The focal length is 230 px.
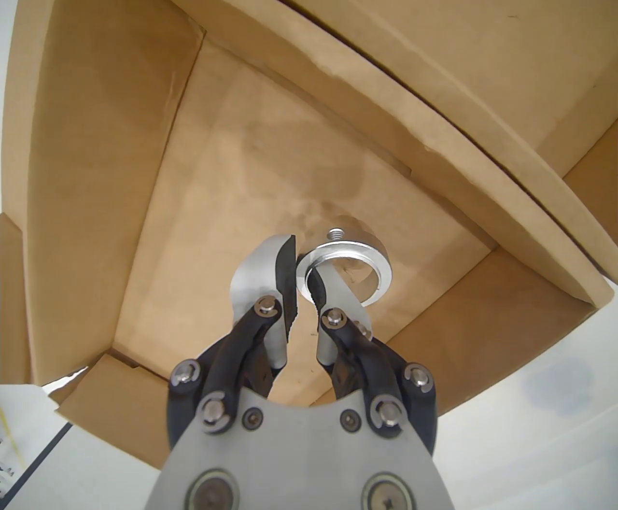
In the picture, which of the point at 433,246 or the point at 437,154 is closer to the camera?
the point at 437,154

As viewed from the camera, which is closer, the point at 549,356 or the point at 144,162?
the point at 144,162

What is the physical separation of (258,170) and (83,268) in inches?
5.29

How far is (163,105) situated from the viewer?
12.0cm

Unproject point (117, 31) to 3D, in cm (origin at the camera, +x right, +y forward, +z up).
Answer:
(-7.4, 8.2, 9.2)

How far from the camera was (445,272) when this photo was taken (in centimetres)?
14.6

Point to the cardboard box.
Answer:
[192, 218]

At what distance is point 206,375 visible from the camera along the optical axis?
0.07 m

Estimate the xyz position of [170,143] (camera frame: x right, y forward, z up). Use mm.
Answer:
(-80, 137, 70)

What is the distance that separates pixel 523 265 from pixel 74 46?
0.728ft

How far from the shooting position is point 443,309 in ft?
0.48

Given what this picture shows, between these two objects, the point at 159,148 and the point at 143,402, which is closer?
the point at 159,148

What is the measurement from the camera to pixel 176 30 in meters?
0.10

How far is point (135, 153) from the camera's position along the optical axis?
0.12m

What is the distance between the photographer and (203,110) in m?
0.13

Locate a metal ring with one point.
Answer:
[351,251]

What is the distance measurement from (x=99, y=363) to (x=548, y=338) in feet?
1.12

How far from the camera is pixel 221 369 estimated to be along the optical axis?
68mm

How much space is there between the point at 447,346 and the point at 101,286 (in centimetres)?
24.4
